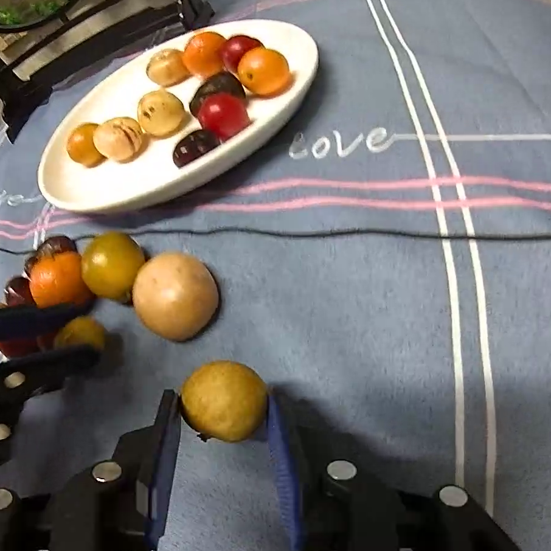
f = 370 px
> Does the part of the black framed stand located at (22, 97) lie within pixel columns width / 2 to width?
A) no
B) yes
A
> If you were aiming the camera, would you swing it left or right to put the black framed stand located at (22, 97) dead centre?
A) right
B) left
B
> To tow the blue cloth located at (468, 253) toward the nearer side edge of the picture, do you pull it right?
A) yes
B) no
A
